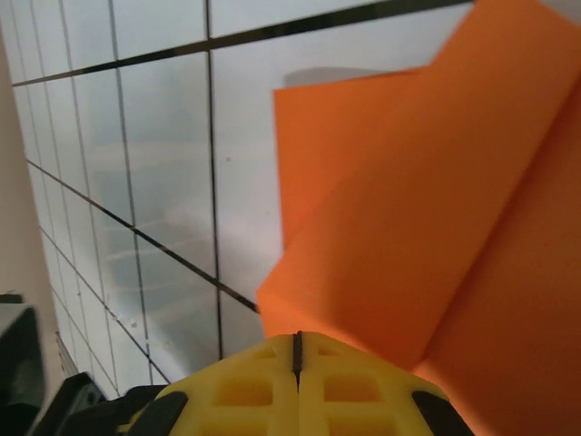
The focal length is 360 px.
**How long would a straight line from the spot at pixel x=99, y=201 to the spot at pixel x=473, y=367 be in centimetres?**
28.3 cm

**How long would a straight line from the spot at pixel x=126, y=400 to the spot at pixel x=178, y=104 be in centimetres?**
12.9 cm

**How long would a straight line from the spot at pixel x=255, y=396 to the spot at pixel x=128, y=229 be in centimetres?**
20.2 cm

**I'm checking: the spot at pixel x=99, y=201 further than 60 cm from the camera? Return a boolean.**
false

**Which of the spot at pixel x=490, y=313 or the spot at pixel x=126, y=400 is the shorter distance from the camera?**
the spot at pixel x=490, y=313

